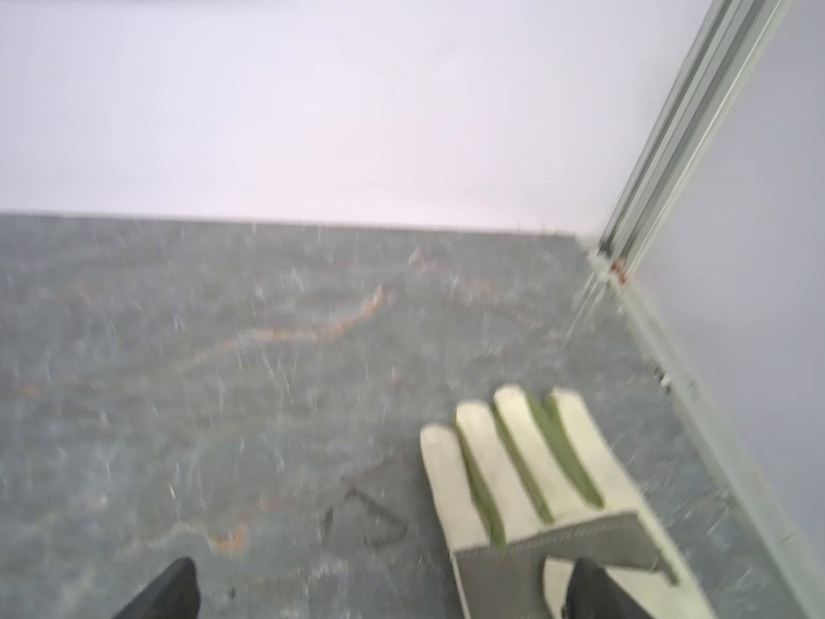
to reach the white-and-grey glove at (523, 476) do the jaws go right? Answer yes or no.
yes

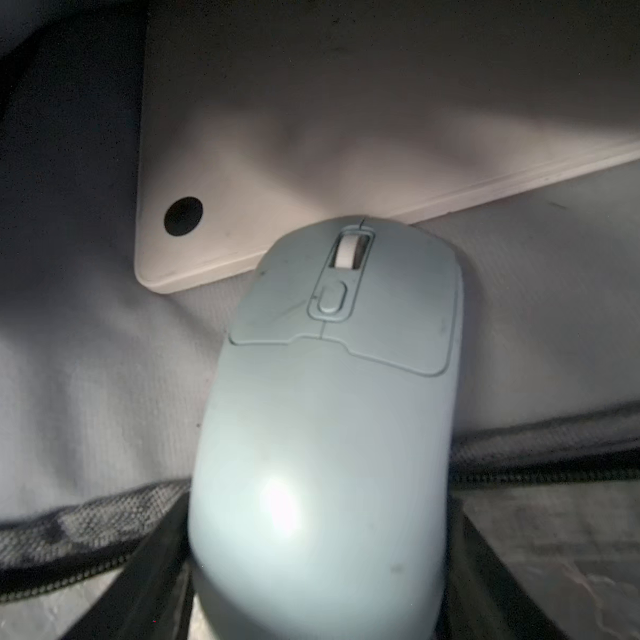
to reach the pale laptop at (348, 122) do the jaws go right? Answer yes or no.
yes

